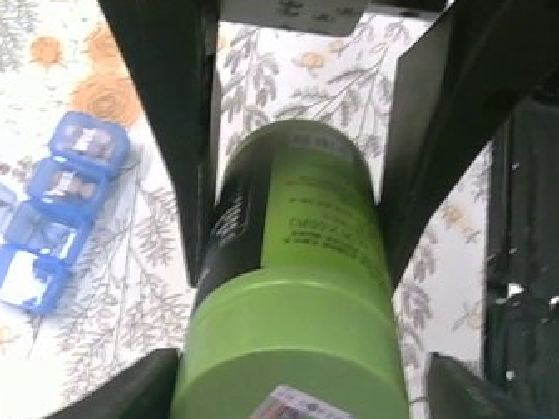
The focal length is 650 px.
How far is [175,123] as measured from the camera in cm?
15.4

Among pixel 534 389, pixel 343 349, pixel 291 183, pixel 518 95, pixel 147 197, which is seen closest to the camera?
pixel 343 349

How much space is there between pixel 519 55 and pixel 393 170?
5.8 centimetres

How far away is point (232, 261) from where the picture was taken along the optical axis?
0.473 ft

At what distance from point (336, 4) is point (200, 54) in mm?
48

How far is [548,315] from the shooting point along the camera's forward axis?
0.354 meters

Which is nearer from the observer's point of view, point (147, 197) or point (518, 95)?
point (518, 95)

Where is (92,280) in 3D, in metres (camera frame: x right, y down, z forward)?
(-0.105, 0.040, 0.369)

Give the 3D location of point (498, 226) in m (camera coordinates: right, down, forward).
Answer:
(0.127, 0.010, 0.374)

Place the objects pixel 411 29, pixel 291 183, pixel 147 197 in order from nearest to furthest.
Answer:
pixel 291 183
pixel 147 197
pixel 411 29

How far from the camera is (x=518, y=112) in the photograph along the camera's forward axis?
402 millimetres

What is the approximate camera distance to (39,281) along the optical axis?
35.0 centimetres

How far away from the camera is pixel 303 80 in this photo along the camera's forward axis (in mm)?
414

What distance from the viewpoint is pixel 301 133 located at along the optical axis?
197 millimetres

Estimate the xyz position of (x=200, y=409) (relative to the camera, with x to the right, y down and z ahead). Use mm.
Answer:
(-15, 38, 122)

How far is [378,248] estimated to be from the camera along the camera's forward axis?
0.162m

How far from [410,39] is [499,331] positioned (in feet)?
0.630

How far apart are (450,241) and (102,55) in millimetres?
243

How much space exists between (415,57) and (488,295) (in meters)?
0.215

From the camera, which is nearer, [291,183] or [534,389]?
[291,183]

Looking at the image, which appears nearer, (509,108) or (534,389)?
(509,108)

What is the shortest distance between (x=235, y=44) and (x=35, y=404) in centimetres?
24.5

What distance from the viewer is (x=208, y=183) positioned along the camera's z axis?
16.9 cm
